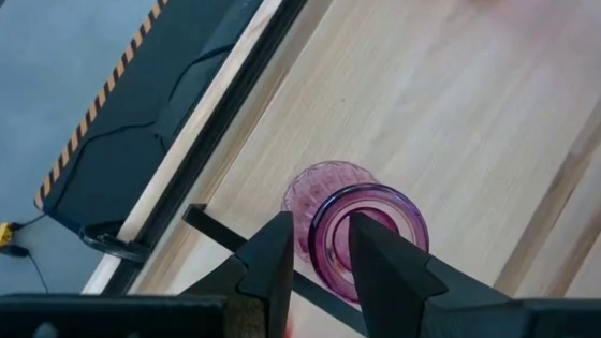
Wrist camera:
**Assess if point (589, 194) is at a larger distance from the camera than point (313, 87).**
yes

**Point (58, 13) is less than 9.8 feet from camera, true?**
yes

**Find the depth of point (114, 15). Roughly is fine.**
about 4 feet

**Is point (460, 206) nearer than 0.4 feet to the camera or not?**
no

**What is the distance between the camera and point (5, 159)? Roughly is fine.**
about 4 feet

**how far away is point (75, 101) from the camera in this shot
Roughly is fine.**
about 4 feet

